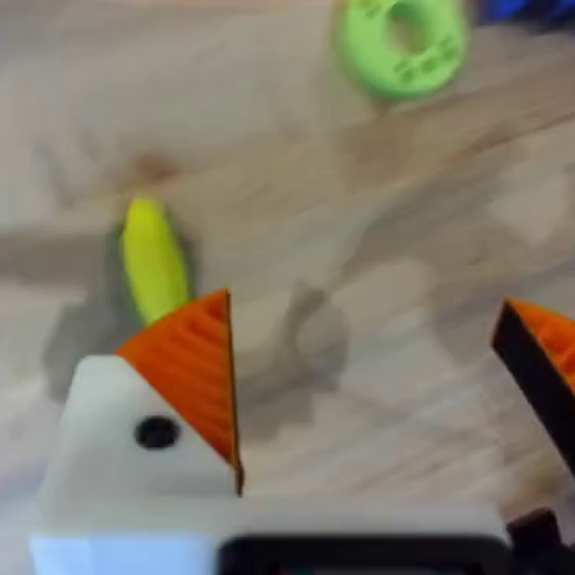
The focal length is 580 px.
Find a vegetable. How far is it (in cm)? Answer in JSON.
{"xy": [150, 264], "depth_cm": 32.7}
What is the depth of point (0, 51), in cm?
33.7
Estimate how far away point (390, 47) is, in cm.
38.9
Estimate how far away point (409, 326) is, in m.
0.409
